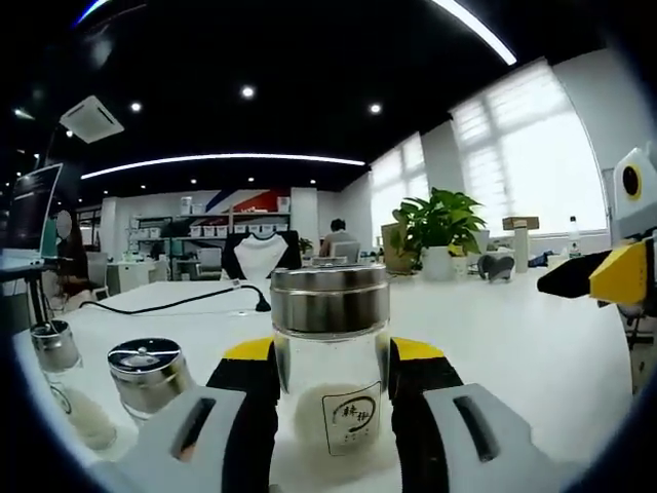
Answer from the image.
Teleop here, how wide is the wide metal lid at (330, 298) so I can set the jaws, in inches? 1.0in
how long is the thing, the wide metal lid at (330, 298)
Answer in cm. 5.0cm
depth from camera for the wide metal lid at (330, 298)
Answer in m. 0.077m
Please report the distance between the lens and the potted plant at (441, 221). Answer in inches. 28.3in
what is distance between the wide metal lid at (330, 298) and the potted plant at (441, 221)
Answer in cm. 75.8cm
